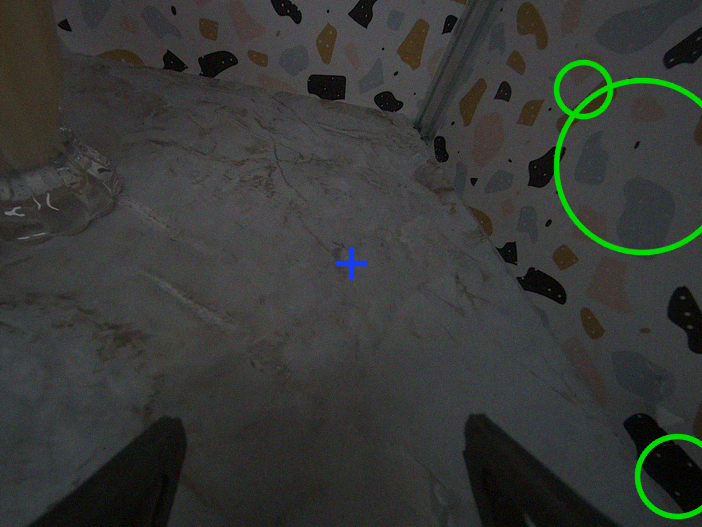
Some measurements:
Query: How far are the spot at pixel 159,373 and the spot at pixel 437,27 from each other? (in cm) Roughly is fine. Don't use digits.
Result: forty-eight centimetres
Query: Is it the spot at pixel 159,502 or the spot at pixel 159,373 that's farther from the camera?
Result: the spot at pixel 159,373
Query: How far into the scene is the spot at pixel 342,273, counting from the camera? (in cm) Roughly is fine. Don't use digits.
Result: twenty-two centimetres
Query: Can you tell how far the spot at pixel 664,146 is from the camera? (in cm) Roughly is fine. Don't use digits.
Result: twenty-five centimetres
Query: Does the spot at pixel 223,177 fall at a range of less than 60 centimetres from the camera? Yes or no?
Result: yes
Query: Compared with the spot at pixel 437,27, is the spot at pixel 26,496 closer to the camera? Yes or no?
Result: yes
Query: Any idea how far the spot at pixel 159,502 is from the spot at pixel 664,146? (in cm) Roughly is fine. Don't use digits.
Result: thirty-seven centimetres
